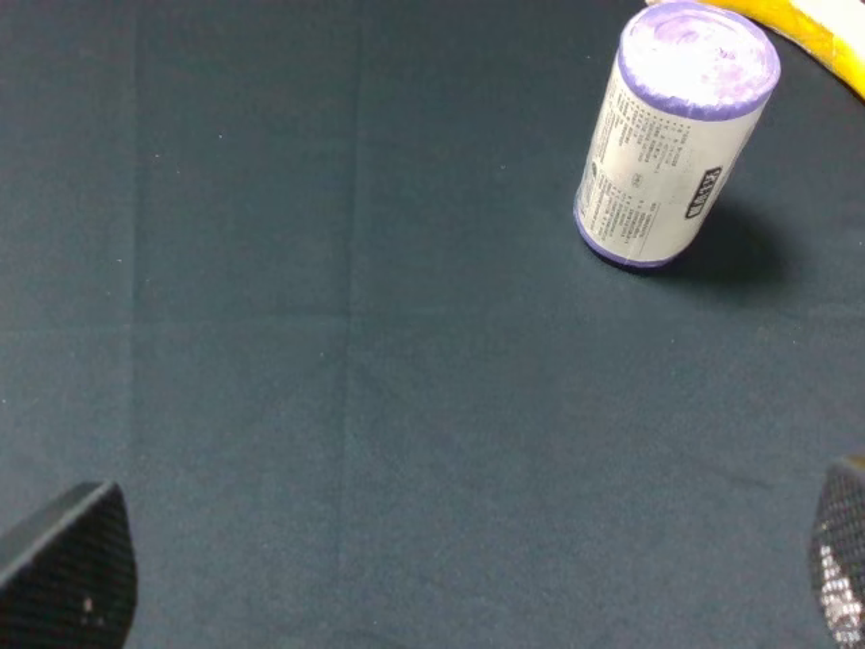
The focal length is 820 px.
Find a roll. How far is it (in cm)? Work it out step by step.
Pixel: (672, 135)
Opposite edges: (603, 100), (733, 167)
Size in the image = √((733 − 603)² + (167 − 100)²) = 146 px
True size ≈ 6.4 cm
Distance from the camera = focal length × true size / size in the image = 820 × 6.4 / 146 = 35.9 cm
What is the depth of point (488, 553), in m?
0.342
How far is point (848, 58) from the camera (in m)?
0.483
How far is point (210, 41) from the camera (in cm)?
49.4
